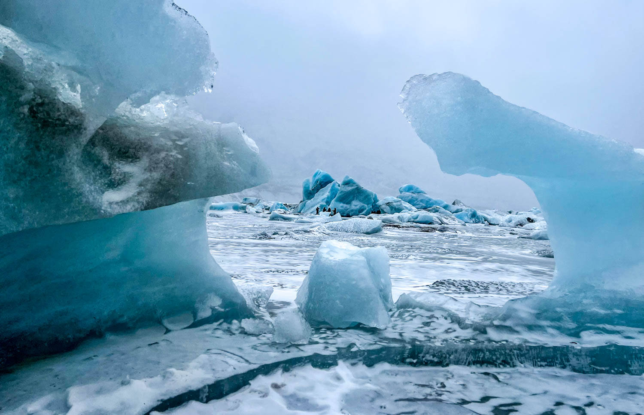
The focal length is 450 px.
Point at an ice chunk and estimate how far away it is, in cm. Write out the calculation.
Location: (346, 287)
Opposite edges: (296, 297), (389, 278)
Span in the image = √((389 - 296)² + (297 - 278)²) = 95 px
Real span ≈ 78.0 cm
Distance from the camera = focal length · real span / span in the image = 450 · 78.0 / 95 = 369.5 cm
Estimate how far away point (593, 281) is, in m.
3.801
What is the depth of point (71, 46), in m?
3.060
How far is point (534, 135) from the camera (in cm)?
361.9
